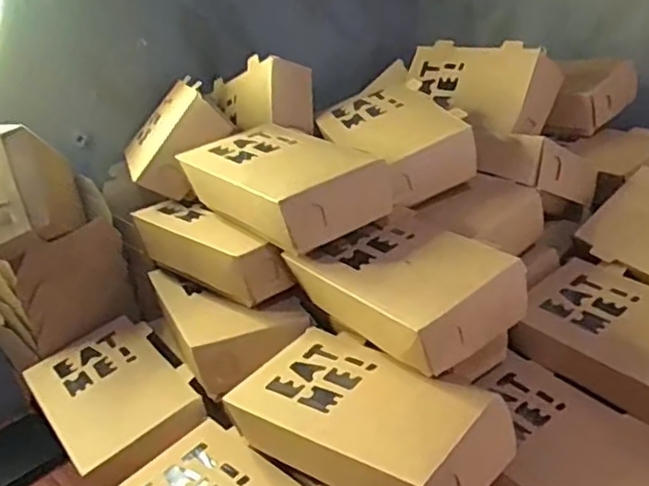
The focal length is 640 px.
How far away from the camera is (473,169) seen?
0.507 m

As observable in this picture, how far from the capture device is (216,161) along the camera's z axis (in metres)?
0.494

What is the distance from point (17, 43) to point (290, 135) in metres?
0.258

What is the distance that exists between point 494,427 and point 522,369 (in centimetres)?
11.7

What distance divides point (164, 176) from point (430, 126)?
0.751 ft

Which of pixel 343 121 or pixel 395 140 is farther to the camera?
pixel 343 121

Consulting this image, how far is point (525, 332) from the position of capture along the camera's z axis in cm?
44.8

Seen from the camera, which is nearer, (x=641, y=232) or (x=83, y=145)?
(x=641, y=232)

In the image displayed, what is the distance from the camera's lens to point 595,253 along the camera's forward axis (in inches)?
19.79

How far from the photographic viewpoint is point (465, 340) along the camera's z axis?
38.4cm

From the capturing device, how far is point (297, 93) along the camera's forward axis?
23.04 inches

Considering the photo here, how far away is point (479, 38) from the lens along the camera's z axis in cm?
89.5

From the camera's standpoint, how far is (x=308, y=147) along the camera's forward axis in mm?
488

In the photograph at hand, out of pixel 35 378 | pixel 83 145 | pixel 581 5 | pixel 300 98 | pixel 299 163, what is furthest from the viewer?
pixel 581 5

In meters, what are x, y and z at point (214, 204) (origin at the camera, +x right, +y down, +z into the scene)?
(-0.087, -0.030, 0.512)

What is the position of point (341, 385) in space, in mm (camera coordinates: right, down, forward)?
(11, 88, 398)

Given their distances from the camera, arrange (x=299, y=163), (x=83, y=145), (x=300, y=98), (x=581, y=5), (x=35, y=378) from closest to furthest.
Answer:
(x=299, y=163) < (x=35, y=378) < (x=300, y=98) < (x=83, y=145) < (x=581, y=5)

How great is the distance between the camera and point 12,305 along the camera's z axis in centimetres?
53.0

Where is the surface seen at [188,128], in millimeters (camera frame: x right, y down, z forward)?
(-113, -96, 542)

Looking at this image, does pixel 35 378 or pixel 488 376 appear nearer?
pixel 488 376

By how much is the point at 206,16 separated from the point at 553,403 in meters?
0.551

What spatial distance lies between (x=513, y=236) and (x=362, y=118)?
0.168 m

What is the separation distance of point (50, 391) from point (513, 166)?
1.344ft
